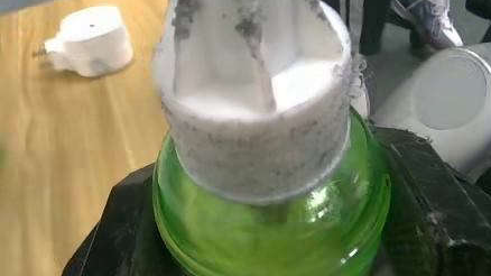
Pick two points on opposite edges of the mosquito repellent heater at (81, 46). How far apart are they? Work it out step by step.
Actual span ≈ 6.5 cm
Edges: (72, 13), (90, 78)
Span in the image = √((90 − 72)² + (78 − 13)²) = 67 px
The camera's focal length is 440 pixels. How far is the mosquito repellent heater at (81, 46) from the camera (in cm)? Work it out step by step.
Distance from the camera = focal length × actual span ÷ span in the image = 440 × 6.5 ÷ 67 = 42.7 cm
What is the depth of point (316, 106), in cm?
5.6
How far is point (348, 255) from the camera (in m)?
0.068
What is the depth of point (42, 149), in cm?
36.4
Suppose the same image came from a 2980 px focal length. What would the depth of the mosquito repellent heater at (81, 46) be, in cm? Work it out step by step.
Distance from the camera = focal length × actual span ÷ span in the image = 2980 × 6.5 ÷ 67 = 289.1 cm
